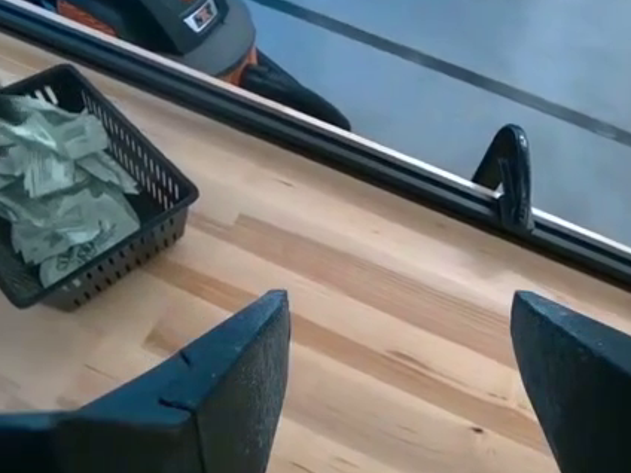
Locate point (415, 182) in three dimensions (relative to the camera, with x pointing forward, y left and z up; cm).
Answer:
(36.8, -7.8, 4.2)

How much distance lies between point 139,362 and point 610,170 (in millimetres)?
1787

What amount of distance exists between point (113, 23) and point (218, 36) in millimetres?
210

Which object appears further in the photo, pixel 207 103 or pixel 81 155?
pixel 207 103

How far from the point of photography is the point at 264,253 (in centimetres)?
34.6

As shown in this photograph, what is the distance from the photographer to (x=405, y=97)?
5.713ft

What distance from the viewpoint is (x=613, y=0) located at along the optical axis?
2238 mm

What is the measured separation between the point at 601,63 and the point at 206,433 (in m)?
2.398

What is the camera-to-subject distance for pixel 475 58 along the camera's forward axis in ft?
6.227

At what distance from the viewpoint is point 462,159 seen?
1.592 metres

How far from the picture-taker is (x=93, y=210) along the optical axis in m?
0.331

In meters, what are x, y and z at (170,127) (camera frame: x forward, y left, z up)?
(0.403, 0.116, 0.089)

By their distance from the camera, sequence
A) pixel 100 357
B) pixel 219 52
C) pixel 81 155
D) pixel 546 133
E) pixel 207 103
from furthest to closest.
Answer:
pixel 546 133
pixel 219 52
pixel 207 103
pixel 81 155
pixel 100 357

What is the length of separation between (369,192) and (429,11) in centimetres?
197.5

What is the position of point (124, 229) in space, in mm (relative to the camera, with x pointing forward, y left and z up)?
(330, 124, 5)

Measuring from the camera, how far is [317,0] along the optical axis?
202.1cm

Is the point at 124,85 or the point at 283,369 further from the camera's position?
the point at 124,85

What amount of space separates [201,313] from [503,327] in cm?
20.4

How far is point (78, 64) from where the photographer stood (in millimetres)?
434

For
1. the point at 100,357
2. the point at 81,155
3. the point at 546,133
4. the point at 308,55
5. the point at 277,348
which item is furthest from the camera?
the point at 308,55

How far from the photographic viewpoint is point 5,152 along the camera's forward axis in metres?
0.342

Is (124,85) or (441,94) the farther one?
(441,94)

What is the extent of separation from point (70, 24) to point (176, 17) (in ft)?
2.075
